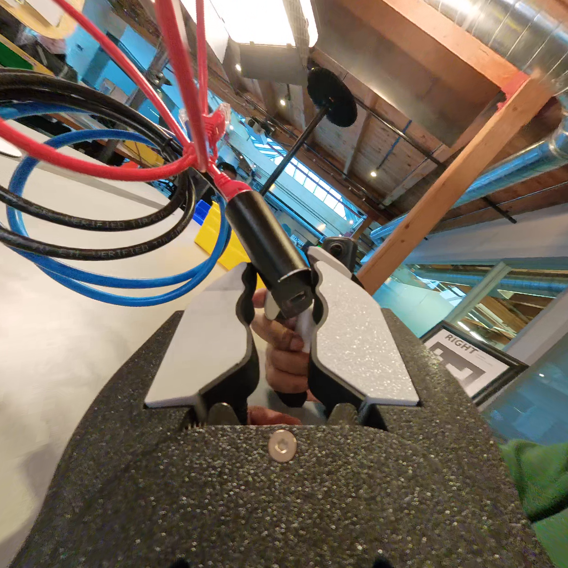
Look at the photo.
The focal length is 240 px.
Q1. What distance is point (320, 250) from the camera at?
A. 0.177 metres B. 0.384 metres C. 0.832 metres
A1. A

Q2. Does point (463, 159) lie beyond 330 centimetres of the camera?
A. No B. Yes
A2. A

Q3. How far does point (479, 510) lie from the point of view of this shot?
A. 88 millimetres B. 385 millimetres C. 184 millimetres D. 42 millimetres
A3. D

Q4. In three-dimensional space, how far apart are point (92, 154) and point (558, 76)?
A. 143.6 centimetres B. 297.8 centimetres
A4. B

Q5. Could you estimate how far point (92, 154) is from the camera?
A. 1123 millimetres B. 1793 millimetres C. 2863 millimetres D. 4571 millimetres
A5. B

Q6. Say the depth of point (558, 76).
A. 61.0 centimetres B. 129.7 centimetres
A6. B

